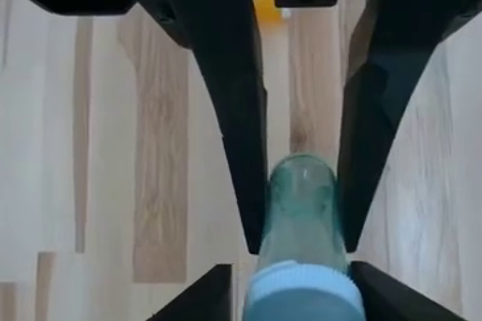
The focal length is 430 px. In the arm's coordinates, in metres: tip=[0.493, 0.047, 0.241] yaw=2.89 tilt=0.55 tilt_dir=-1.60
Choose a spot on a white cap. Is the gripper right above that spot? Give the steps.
White cap: at (303, 307)
Going straight down, the gripper lands at: (289, 281)
Offset right in the picture ≈ 0.004 m
Offset up in the picture ≈ -0.005 m
Picture right, in the arm's axes = (cos(yaw), sin(yaw)) = (cos(2.89), sin(2.89)) = (-0.969, 0.249)
Picture up, in the arm's axes = (-sin(yaw), cos(yaw)) = (-0.249, -0.969)
Move = offset right * picture right + offset up * picture up = 0.004 * (-0.969, 0.249) + (-0.005) * (-0.249, -0.969) = (-0.003, 0.006) m
New position = tip + move = (0.493, 0.047) + (-0.003, 0.006) = (0.490, 0.053) m
Length of the move = sqrt((-0.003)^2 + 0.006^2) = 0.007 m
Lined up (within 0.02 m)? 0.007 < 0.02, so yes
